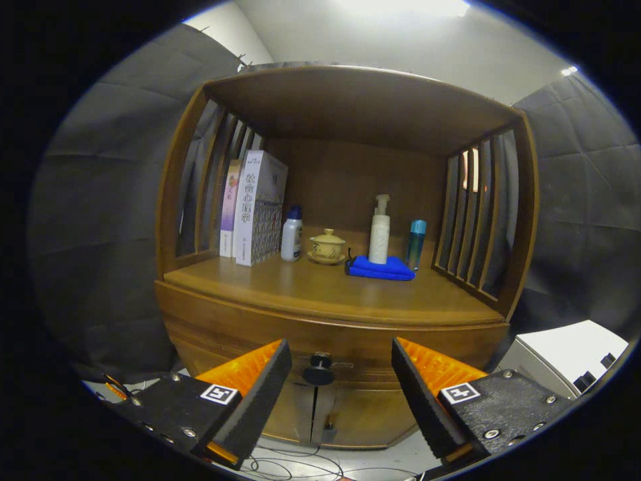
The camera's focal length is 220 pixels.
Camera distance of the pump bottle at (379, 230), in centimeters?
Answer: Approximately 48.5 cm.
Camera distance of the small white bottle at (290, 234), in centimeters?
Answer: Approximately 45.9 cm.
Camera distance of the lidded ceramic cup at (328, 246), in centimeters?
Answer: Approximately 46.4 cm.
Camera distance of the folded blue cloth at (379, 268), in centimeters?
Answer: Approximately 41.3 cm.
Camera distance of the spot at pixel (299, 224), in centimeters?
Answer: Approximately 46.7 cm.
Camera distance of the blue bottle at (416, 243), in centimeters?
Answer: Approximately 46.6 cm.
